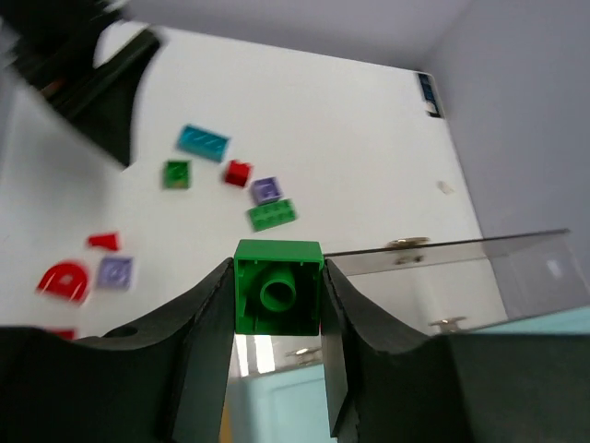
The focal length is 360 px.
Input: Give me the range from the camera to the red lego located at (238, 171). Tell me briefly.
Output: The distance from the camera to the red lego located at (238, 171) is 19.1in.
Input: Camera distance of the green square lego located at (177, 171)? Tell me briefly.
Output: From the viewpoint of this photo, the green square lego located at (177, 171) is 18.7in away.
Input: Would you mind estimating how wide the green square lego located at (177, 171) is? Tell me briefly.
Output: In reality, the green square lego located at (177, 171) is 1.3in wide.
